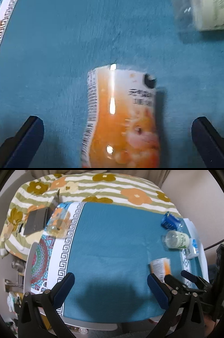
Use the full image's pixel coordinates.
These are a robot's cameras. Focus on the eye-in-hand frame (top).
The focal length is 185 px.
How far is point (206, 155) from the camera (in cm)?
8.3
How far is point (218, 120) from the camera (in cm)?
14.3
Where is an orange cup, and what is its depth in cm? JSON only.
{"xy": [123, 129], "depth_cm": 11.6}
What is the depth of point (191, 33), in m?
0.180
